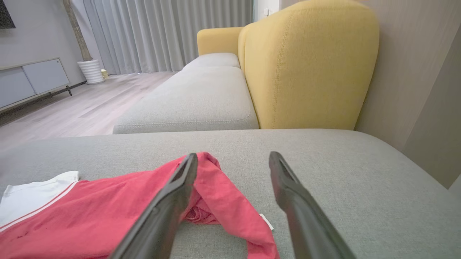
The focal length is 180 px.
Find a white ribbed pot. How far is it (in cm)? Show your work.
Pixel: (90, 67)
Edge pixels: (83, 74), (100, 68)
Span in the image = sqrt((100 - 83)^2 + (74 - 68)^2) = 18 px
Physical span: about 28.0 cm
Distance from the camera = focal length * physical span / span in the image = 180 * 28.0 / 18 = 280.0 cm
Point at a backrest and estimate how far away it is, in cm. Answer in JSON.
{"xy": [311, 44], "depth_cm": 45.8}
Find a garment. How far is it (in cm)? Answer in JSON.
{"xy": [77, 229], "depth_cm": 21.5}
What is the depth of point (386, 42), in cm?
46.7
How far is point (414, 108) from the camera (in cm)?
40.9
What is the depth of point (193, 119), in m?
0.64
